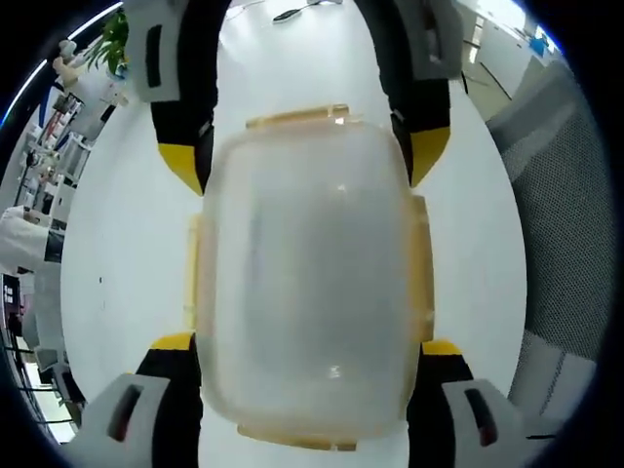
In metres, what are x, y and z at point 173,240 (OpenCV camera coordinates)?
(-0.148, -0.001, 0.190)

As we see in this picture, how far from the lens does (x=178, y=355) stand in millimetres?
65

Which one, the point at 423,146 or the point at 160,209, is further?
the point at 160,209

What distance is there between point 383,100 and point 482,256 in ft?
0.613

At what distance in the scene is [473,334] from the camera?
0.117m

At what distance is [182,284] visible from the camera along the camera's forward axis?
177mm

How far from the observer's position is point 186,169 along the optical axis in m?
0.079

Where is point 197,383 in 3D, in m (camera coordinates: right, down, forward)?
(-0.049, 0.063, 0.065)

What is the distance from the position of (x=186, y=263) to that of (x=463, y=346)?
266 mm

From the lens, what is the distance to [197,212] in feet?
0.624

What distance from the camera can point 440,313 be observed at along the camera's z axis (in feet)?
0.424

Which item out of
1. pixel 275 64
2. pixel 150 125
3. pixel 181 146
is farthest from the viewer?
pixel 150 125

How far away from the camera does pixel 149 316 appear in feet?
0.589

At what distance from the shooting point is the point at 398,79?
5.2 centimetres

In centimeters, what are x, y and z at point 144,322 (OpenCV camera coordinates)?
(-20.3, 10.0, 18.0)

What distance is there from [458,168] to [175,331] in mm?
328

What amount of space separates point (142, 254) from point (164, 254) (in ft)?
0.164

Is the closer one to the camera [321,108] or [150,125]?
[321,108]

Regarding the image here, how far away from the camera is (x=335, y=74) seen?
201mm

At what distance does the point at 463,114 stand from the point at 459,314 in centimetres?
22.2

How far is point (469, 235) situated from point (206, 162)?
0.643ft

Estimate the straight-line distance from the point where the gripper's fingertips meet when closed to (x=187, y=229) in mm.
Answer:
153

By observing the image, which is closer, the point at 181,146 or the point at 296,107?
the point at 181,146

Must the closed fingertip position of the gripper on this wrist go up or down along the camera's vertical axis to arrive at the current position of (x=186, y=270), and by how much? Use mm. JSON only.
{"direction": "up", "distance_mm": 21}

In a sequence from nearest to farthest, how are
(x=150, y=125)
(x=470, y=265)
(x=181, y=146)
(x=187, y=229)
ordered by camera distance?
(x=181, y=146) → (x=470, y=265) → (x=187, y=229) → (x=150, y=125)

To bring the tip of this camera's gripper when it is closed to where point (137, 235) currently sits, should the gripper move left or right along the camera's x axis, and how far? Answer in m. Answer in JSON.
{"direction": "left", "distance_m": 0.229}

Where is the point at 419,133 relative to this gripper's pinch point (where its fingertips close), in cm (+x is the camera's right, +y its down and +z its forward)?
(4.7, -9.4, -5.8)
